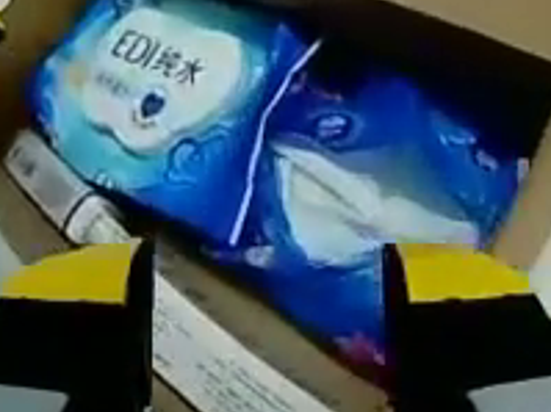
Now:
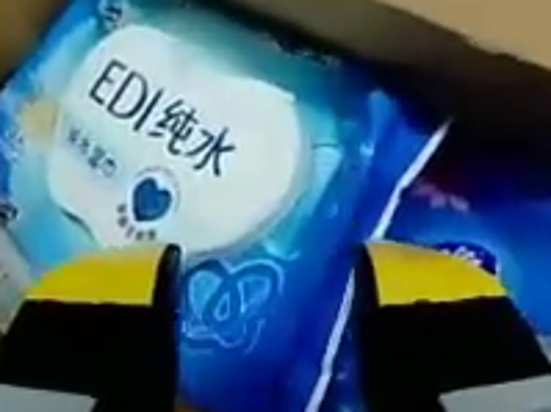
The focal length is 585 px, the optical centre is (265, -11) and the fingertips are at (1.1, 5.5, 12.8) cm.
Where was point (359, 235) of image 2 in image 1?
[266, 104]
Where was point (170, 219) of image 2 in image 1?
[163, 113]
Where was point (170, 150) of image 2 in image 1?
[164, 75]
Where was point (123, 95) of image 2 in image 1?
[134, 49]
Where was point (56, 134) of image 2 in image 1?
[88, 78]
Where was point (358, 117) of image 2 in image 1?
[275, 44]
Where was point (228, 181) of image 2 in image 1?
[198, 87]
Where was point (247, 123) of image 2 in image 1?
[211, 54]
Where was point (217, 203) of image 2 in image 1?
[191, 100]
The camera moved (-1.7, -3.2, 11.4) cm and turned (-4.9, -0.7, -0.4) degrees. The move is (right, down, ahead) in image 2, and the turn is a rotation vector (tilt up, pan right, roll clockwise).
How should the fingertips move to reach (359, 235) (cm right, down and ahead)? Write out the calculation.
In image 1: (266, 104)
Lens distortion: too large to triangulate
Depth by eye: about 12.8 cm
Right of the camera: about 2.2 cm
Down from the camera: about 5.8 cm
From the fingertips = (right, down, depth) - fingertips = (2.2, 5.8, 12.8) - (1.1, 5.5, 12.8) = (1.1, 0.3, 0.0) cm
Would the fingertips close on that exact spot? yes
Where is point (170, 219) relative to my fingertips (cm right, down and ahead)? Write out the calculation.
In image 1: (163, 113)
Lens distortion: too large to triangulate
Depth by eye: about 16.0 cm
Right of the camera: about -2.8 cm
Down from the camera: about 6.8 cm
From the fingertips = (right, down, depth) - fingertips = (-2.8, 6.8, 16.0) - (1.1, 5.5, 12.8) = (-3.9, 1.3, 3.2) cm
Would the fingertips close on that exact spot? no
